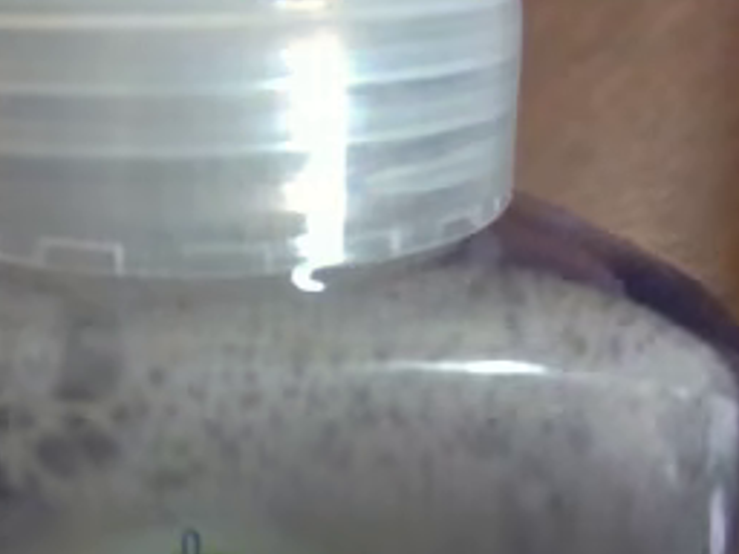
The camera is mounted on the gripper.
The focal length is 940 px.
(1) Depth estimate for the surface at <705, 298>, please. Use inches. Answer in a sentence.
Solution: The depth is 7.0 inches.
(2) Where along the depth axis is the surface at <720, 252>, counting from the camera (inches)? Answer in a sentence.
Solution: That's 7.0 inches.
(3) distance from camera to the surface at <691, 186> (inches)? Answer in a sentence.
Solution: I'd say 6.8 inches.
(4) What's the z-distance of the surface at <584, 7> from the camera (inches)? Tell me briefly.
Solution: Roughly 6.4 inches.
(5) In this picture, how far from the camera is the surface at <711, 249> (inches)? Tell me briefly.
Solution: 7.0 inches from the camera.
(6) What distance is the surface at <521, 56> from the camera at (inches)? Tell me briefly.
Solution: Maybe 6.4 inches.
